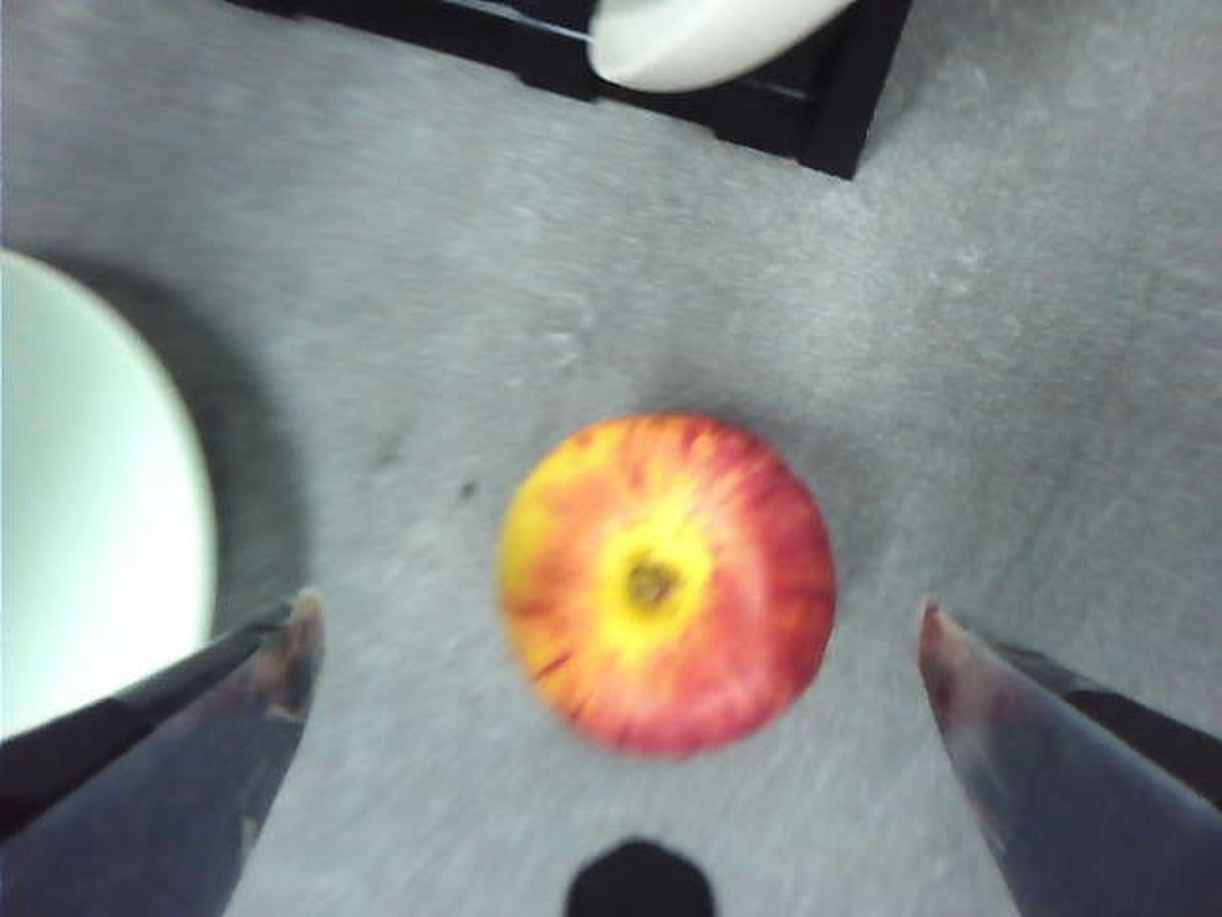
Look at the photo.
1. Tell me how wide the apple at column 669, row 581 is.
I'd say 6.4 centimeters.
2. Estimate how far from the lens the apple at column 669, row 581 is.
I'd say 16.1 centimeters.
